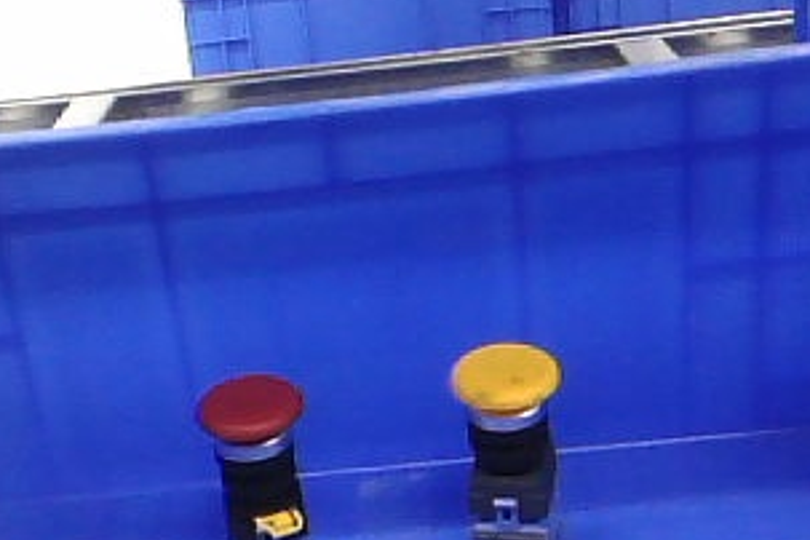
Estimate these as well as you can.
Q1. A gripper sweeps horizontally across the image from the right edge to the left edge. Which does it pass first, the red button at <241, 410> or the yellow button at <503, 378>?
A1. the yellow button

Q2. Panning which way, left or right, would be sensible if you want the red button at <241, 410> centred in the shot?
A2. left

